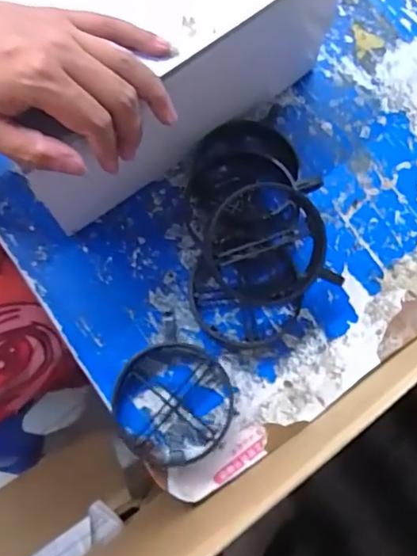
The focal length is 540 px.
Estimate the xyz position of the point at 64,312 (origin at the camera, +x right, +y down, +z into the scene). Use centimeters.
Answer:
(-12.9, 3.1, 48.8)

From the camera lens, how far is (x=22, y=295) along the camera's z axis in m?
0.524

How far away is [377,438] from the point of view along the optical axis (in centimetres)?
71.0

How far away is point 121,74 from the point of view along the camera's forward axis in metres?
0.345

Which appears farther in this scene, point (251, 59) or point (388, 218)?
point (388, 218)

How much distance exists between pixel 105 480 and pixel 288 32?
30.65 inches

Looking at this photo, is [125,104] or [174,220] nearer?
[125,104]

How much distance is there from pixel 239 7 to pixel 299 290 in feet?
0.725

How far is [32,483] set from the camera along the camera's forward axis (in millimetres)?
942

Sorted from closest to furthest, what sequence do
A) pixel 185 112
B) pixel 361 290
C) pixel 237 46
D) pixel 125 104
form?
pixel 125 104, pixel 237 46, pixel 185 112, pixel 361 290

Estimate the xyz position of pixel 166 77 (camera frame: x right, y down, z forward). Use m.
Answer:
(-0.028, -0.137, 0.366)

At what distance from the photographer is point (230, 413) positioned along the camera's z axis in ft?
1.559

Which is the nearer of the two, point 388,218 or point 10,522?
point 388,218

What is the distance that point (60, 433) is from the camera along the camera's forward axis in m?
1.148

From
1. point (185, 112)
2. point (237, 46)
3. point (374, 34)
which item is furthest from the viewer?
point (374, 34)

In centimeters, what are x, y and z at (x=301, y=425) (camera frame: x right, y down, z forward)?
(8.2, 13.0, 47.9)

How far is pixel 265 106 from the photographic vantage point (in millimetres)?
538

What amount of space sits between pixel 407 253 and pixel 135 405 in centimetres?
28.8

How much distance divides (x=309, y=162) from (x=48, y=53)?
28.4 centimetres

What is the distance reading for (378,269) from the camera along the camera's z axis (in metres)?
0.507

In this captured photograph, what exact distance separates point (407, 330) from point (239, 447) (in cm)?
18.7

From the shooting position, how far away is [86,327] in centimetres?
48.5
